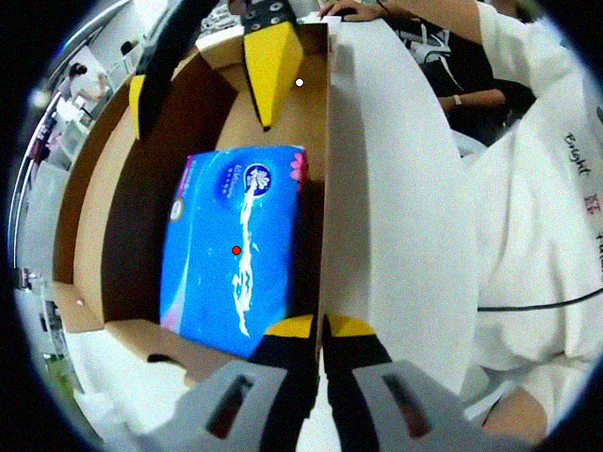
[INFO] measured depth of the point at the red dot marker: 10.4 centimetres
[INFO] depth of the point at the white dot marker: 20.9 centimetres
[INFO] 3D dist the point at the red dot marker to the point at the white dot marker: 23.2 centimetres
